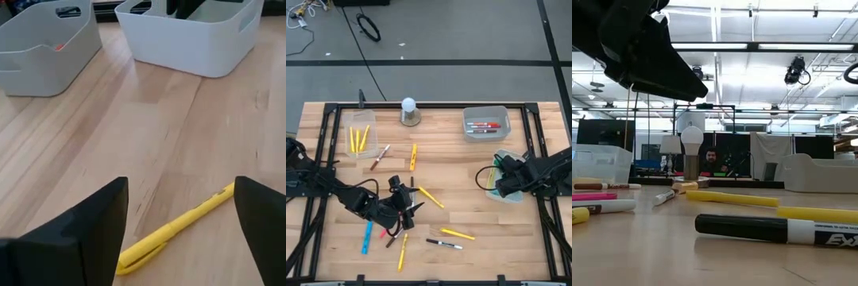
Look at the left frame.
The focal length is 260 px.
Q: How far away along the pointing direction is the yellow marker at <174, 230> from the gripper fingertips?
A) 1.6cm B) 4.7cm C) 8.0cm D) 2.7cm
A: C
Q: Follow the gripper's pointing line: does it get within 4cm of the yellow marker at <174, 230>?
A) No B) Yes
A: A
